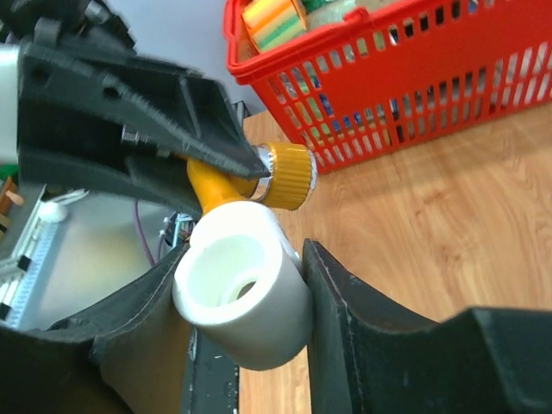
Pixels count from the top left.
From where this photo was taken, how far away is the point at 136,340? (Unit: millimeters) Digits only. 71
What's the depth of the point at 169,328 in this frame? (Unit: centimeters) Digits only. 10
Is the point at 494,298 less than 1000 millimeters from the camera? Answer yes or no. yes
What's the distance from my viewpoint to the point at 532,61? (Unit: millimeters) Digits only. 457
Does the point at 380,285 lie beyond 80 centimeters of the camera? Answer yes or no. no
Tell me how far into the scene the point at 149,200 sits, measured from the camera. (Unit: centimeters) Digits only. 18
